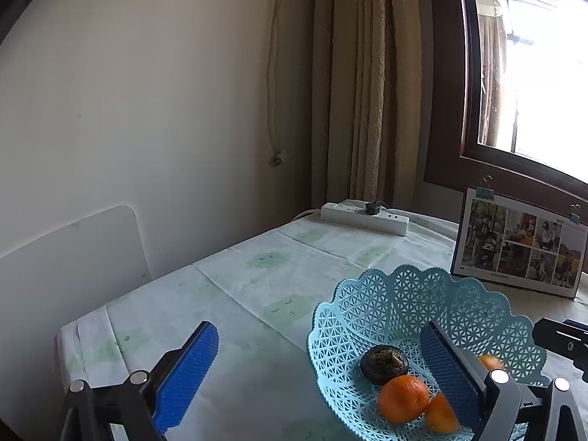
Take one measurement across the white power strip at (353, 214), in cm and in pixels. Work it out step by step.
Physical size ≈ 18.3 cm
Opposite edges: (321, 209), (408, 225)
Apparent size = sqrt((408 - 321)^2 + (225 - 209)^2) = 88 px
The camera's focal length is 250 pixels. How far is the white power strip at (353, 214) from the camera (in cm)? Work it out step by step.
Distance from the camera = focal length * physical size / apparent size = 250 * 18.3 / 88 = 52.0 cm
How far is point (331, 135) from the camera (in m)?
0.773
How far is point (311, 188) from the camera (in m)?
0.861
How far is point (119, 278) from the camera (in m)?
0.485
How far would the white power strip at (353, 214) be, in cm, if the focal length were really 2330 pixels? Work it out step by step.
Distance from the camera = focal length * physical size / apparent size = 2330 * 18.3 / 88 = 484.5 cm
